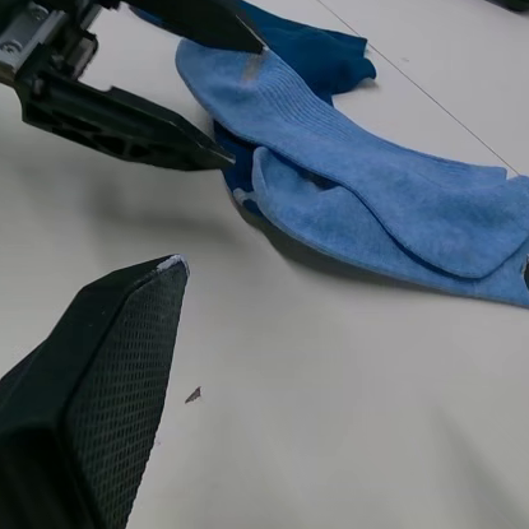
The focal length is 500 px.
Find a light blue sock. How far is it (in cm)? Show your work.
Position in the image: (458, 217)
Edges: (184, 79), (522, 244)
Apparent size = √((522 - 184)² + (244 - 79)²) = 376 px
Actual size ≈ 20.2 cm
Distance = focal length × actual size / apparent size = 500 × 20.2 / 376 = 26.9 cm
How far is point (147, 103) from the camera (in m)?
0.195
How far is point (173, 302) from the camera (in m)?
0.096
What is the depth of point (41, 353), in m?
0.064
